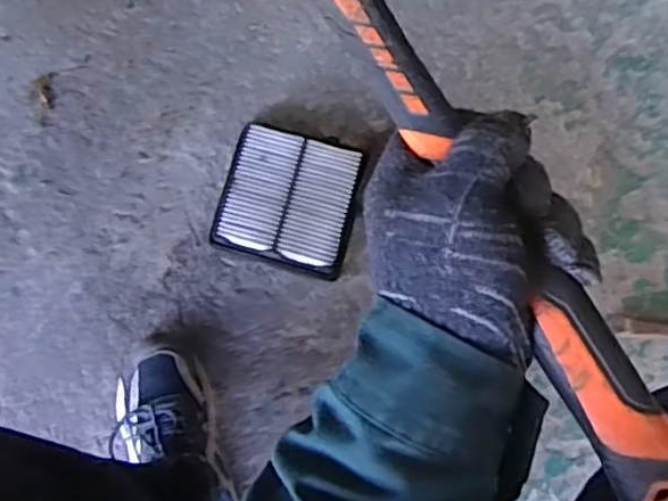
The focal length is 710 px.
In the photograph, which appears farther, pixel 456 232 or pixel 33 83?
pixel 33 83

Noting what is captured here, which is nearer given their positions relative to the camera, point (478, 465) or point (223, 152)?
point (478, 465)

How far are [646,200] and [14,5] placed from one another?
2.792ft

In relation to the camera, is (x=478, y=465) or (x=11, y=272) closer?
(x=478, y=465)

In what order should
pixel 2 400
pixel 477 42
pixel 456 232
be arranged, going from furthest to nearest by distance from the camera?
pixel 477 42 → pixel 2 400 → pixel 456 232

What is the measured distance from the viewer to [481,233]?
284 mm

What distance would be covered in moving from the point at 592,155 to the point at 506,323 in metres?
0.667

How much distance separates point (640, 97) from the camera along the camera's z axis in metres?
0.925

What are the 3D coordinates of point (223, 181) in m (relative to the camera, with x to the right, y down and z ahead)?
(-0.140, -0.088, 0.886)

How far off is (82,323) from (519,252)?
0.674 metres

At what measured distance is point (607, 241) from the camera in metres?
0.867

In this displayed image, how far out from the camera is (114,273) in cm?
85.5

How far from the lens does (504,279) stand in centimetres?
28.6

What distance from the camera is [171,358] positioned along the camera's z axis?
79.7cm

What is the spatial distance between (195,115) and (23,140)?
0.718ft

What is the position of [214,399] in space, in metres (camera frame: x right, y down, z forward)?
(-0.139, 0.170, 0.824)

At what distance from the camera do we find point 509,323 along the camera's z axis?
29.6 cm

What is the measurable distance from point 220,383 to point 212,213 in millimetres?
205

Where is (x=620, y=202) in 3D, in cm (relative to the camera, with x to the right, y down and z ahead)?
(34.6, -6.0, 87.7)

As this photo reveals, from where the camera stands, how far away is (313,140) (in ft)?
2.772

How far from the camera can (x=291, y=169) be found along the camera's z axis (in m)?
0.836

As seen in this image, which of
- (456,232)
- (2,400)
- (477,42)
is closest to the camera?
(456,232)

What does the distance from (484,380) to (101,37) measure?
78.1 cm
